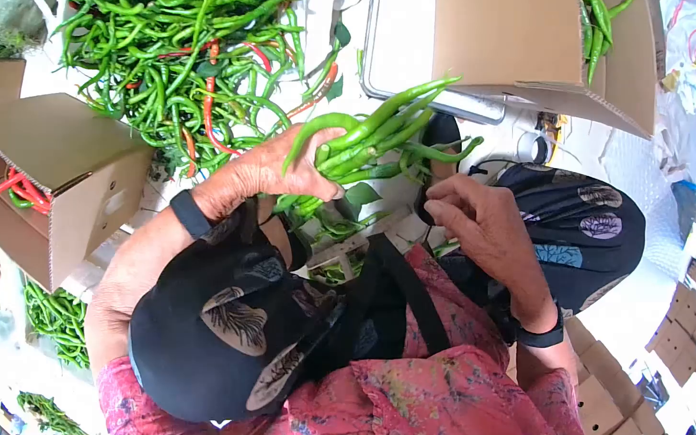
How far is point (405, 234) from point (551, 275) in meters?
0.403

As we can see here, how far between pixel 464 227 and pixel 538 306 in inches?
4.28

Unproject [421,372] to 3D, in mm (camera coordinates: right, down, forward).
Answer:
(69, 139, 235)

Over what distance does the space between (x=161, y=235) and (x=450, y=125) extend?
0.572 meters

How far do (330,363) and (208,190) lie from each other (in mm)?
219

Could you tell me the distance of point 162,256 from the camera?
0.225 m

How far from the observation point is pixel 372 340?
312 mm

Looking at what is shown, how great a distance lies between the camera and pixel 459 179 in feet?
0.885

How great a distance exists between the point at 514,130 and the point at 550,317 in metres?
0.528

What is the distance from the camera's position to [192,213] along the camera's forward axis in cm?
24.6

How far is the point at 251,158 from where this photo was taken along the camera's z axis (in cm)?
27.4

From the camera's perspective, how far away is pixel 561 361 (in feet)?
0.791

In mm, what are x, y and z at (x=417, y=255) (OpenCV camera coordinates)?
(102, 55, 422)

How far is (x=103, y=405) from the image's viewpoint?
146 millimetres

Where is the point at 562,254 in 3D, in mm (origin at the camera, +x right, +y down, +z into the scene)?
(251, 42, 273)

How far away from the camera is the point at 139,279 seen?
21.2 cm

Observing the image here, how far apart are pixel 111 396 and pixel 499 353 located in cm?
43.8

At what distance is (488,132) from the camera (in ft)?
2.017
